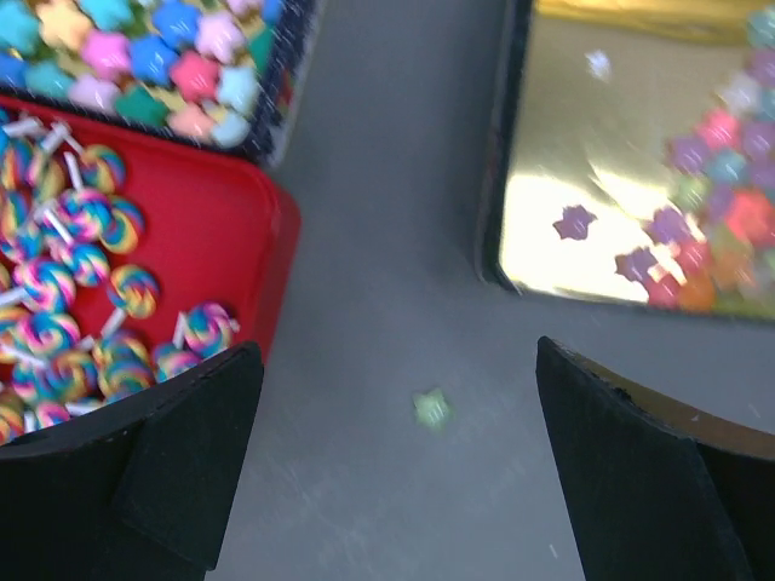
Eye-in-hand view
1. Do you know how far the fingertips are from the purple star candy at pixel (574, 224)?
~14.4 centimeters.
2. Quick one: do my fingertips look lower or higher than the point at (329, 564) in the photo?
Higher.
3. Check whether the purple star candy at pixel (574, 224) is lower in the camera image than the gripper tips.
No.
